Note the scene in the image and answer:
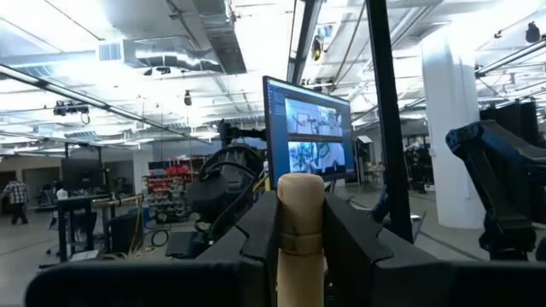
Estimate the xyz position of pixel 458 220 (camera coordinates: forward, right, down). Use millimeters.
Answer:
(3731, 2496, 880)

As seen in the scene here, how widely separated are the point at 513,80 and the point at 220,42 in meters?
5.202

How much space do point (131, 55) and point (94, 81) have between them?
48.86 inches

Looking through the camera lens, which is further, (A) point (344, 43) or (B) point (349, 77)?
(B) point (349, 77)

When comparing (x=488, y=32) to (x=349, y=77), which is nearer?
(x=488, y=32)

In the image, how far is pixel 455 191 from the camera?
3.731 m

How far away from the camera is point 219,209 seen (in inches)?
16.01

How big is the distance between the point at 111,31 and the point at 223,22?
1343mm

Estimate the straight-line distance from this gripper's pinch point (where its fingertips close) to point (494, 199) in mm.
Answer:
749

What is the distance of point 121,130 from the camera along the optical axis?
5280 mm

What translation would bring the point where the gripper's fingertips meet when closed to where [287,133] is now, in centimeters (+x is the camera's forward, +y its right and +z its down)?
(95.0, 3.4, -10.5)

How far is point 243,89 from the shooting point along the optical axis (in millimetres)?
5274

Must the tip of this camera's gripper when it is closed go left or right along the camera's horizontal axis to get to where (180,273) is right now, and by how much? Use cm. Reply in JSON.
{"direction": "left", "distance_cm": 2.2}

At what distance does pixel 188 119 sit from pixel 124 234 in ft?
7.904

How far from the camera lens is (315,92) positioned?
125.0cm

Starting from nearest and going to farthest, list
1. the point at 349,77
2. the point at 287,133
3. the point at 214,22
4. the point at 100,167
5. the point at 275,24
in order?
the point at 287,133
the point at 214,22
the point at 275,24
the point at 100,167
the point at 349,77

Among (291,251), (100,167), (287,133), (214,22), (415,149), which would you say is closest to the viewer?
(291,251)

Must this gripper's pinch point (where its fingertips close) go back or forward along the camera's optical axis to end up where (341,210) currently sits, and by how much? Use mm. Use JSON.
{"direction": "back", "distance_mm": 22}

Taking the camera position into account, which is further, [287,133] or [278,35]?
[278,35]

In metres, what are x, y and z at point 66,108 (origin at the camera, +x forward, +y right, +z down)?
(4.863, -3.724, -0.839)

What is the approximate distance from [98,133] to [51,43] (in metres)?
2.303

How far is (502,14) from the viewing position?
3.523 metres

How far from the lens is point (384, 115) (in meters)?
0.622

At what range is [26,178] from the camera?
5115 millimetres

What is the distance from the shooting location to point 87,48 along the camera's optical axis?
3.409 meters

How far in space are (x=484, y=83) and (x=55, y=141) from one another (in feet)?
26.260

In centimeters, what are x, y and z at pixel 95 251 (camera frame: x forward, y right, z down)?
(370.2, -242.9, 130.1)
